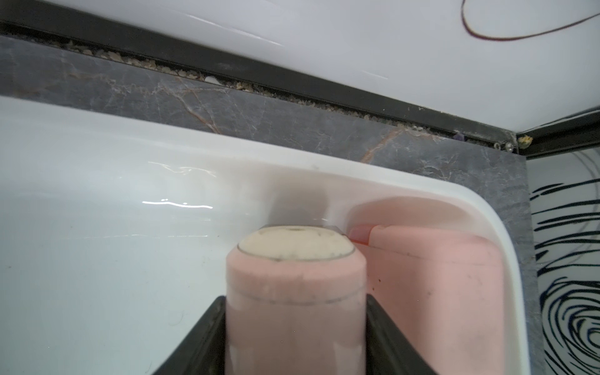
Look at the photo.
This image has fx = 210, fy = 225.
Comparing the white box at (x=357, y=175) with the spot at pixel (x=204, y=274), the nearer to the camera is the white box at (x=357, y=175).
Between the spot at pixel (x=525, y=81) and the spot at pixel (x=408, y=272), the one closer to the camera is the spot at pixel (x=408, y=272).
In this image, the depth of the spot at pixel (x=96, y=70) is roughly fourteen centimetres.
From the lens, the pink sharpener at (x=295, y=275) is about seven centimetres away.
